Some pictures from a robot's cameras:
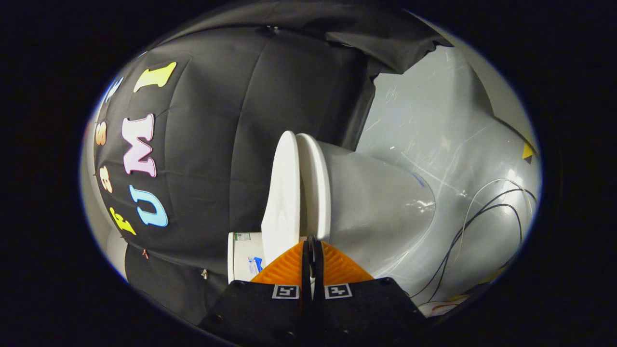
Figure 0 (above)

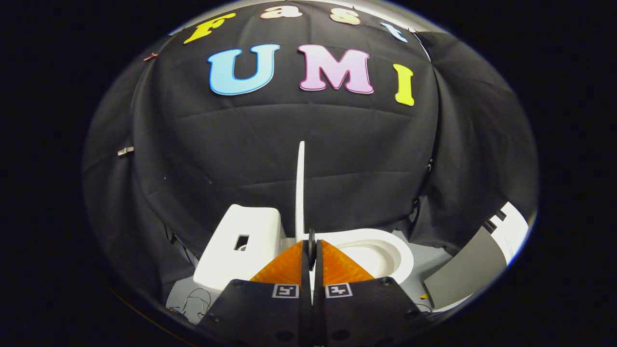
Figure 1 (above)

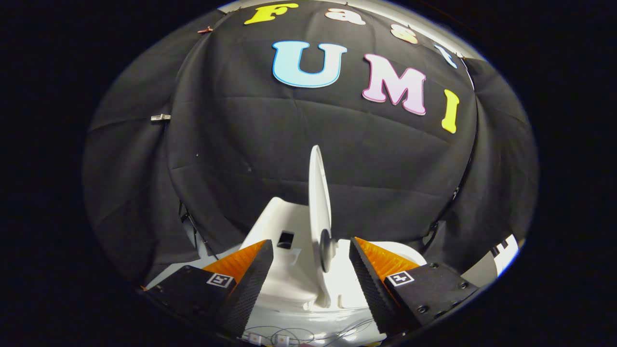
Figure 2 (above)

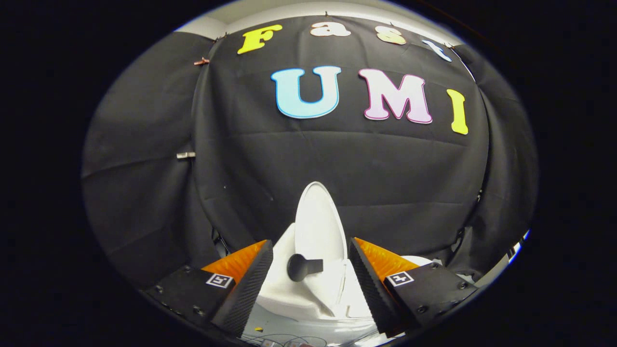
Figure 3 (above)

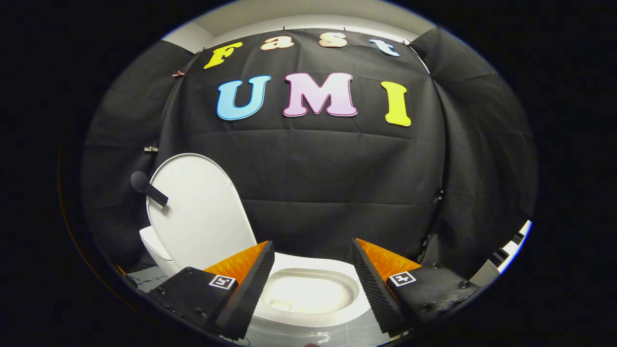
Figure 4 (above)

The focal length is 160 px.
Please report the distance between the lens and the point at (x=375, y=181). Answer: Approx. 28.7 inches
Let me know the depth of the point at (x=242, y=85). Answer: Approx. 26.9 inches
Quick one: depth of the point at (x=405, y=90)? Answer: Approx. 25.8 inches
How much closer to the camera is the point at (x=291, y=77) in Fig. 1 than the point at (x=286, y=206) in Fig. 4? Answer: 8.4 inches
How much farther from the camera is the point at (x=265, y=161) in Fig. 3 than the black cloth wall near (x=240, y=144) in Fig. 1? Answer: 4.7 inches
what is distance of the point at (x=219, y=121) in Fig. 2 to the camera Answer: Approx. 22.6 inches
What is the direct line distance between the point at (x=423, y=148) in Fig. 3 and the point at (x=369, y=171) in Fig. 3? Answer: Approx. 12.7 inches
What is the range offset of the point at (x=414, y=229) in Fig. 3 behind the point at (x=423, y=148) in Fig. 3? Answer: Approx. 5.0 inches
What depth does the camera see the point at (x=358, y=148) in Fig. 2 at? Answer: Approx. 26.5 inches
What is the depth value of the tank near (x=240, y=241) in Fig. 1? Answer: Approx. 14.6 inches
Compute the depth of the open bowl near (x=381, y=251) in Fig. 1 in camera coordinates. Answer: Approx. 22.0 inches
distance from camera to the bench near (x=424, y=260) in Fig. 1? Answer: Approx. 35.8 inches
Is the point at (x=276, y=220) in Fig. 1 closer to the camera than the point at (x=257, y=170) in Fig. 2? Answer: Yes
